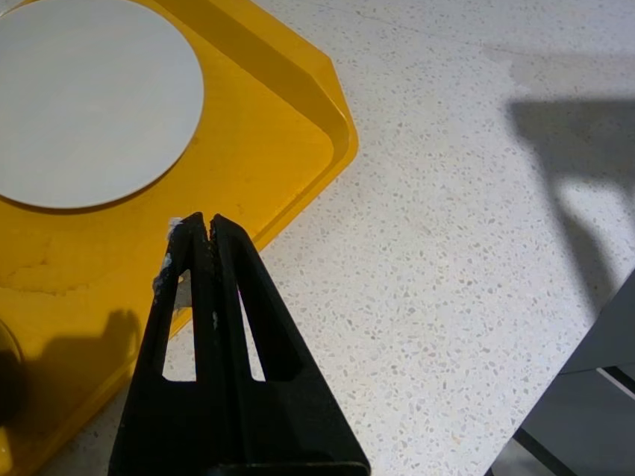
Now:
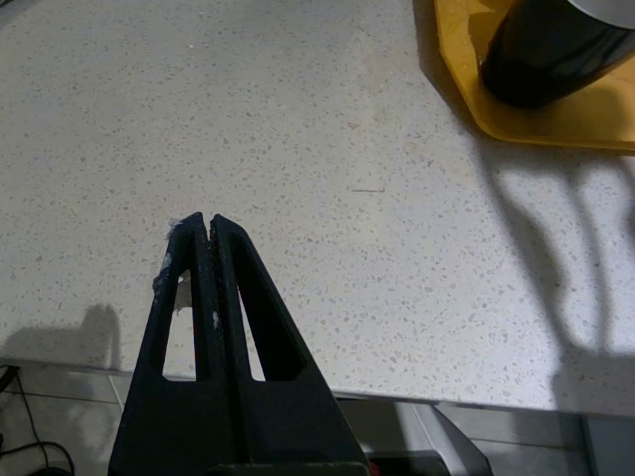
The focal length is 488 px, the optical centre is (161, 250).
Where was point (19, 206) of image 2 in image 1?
out of view
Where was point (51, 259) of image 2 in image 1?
out of view
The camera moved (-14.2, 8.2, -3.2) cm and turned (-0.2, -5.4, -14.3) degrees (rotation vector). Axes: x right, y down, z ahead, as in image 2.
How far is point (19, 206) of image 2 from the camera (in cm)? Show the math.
In image 1: out of view, so can't triangulate
Estimated depth ≈ 36.4 cm
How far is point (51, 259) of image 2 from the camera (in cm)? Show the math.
In image 1: out of view, so can't triangulate
Estimated depth ≈ 34.9 cm
